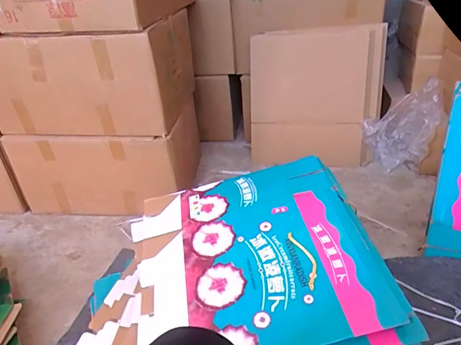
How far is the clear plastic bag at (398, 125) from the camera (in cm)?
135.9
